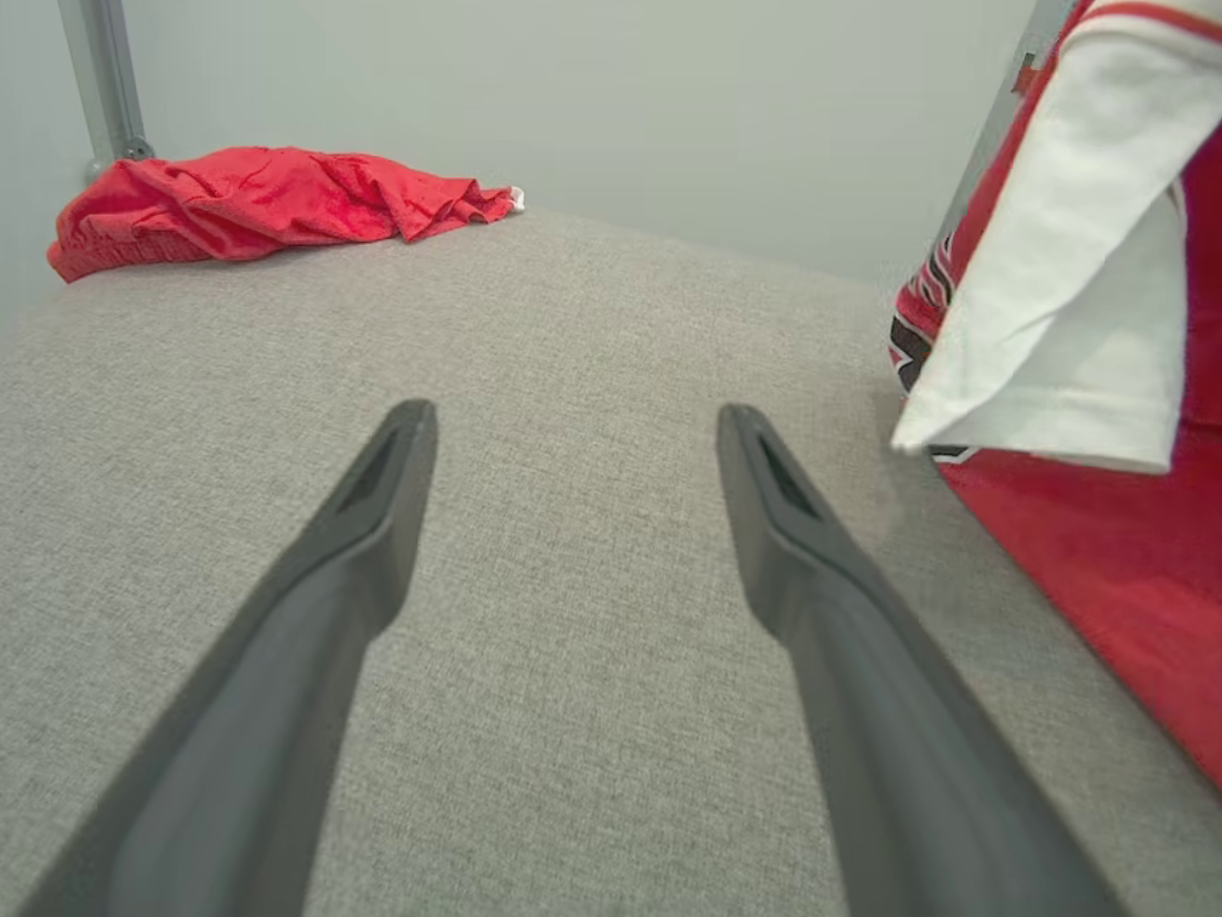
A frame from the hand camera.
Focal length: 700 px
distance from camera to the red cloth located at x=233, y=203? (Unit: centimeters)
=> 36.5cm.
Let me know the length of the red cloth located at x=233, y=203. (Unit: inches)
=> 9.3in.
